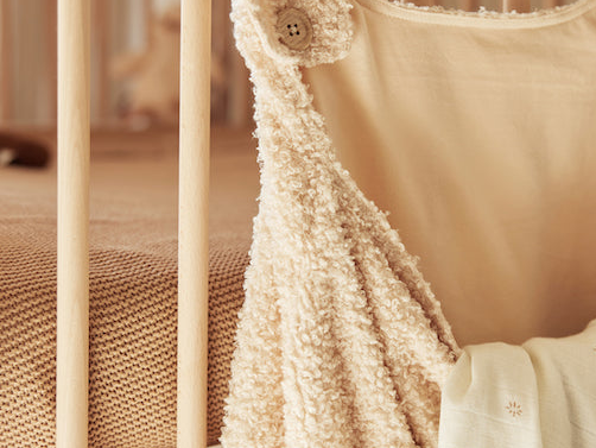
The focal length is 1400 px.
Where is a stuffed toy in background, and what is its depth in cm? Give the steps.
Pixel: (158, 75)
Opposite edges: (138, 127), (178, 4)
Apparent size = √((178 - 138)² + (127 - 4)²) = 129 px
Real size ≈ 19.2 cm
Distance from the camera = focal length · real size / apparent size = 1400 · 19.2 / 129 = 208.4 cm
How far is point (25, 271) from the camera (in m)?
0.882
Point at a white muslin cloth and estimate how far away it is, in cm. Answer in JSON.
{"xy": [566, 431], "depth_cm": 83.6}
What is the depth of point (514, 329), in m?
0.923
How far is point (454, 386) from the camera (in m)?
0.831
